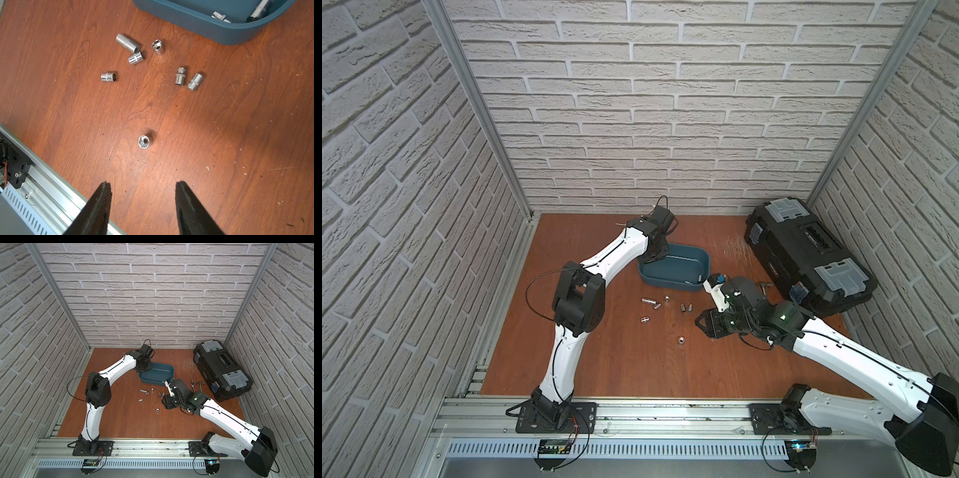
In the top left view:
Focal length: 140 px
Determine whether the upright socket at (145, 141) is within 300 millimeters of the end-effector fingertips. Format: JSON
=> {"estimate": true}
